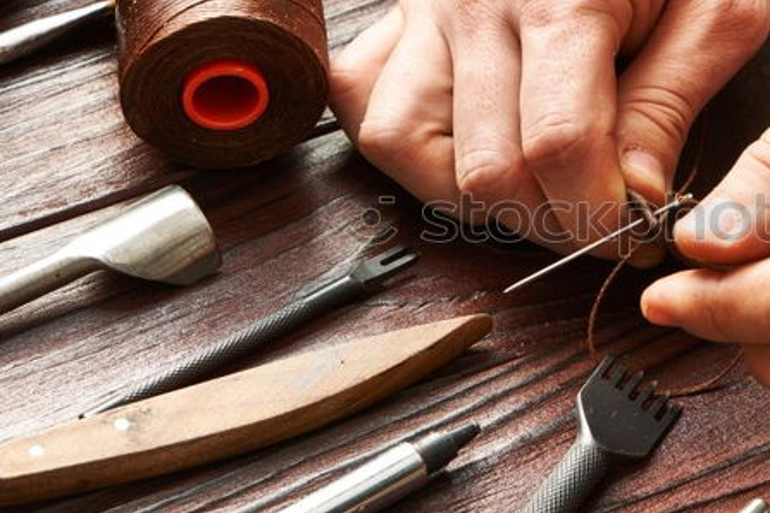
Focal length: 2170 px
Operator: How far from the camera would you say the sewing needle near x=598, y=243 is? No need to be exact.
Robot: 490 mm.
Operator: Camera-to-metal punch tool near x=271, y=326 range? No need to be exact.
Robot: 490 mm.
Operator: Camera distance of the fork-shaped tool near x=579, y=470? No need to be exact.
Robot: 461 mm.
